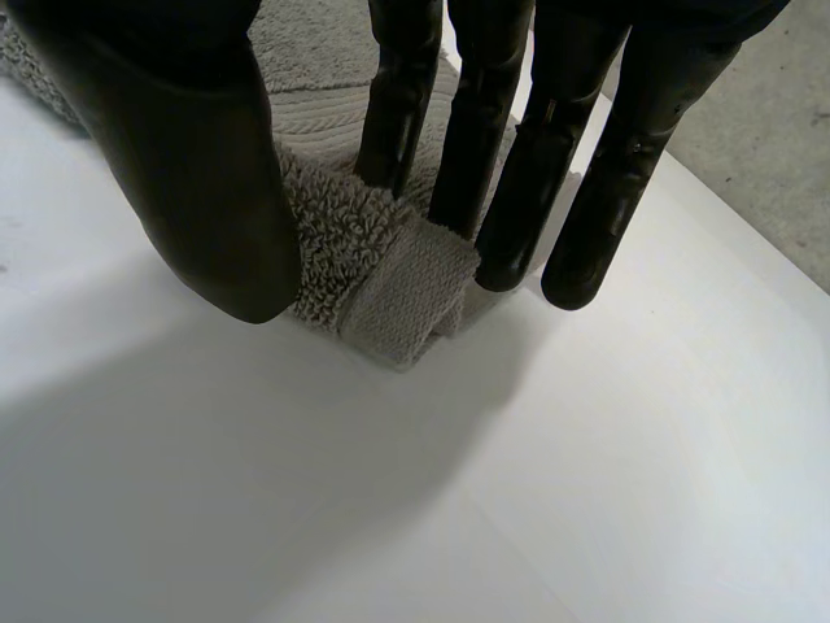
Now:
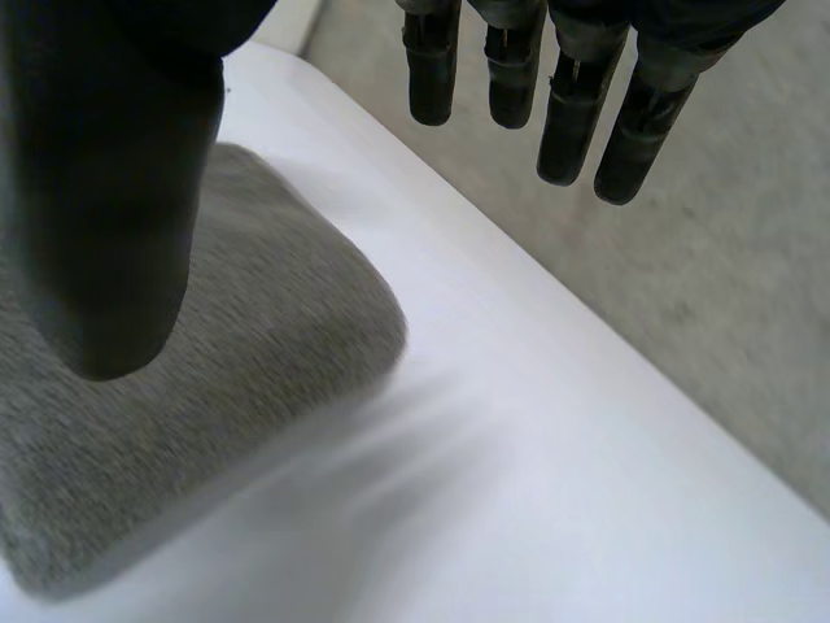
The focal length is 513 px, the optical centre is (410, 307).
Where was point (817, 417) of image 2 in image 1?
[773, 123]
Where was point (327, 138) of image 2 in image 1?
out of view
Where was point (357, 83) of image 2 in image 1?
out of view
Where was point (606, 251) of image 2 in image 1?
out of view
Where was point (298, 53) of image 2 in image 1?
out of view
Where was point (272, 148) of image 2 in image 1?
out of view
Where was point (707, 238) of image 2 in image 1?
out of view
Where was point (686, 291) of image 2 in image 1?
out of view
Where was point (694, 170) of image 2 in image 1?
out of view
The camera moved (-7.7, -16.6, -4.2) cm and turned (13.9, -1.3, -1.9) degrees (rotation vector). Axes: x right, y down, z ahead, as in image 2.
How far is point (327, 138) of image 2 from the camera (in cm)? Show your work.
Match in image 1: out of view, so can't triangulate
Depth ≈ 67.2 cm
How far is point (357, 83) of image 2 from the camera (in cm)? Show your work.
Match in image 1: out of view, so can't triangulate
Depth ≈ 88.2 cm
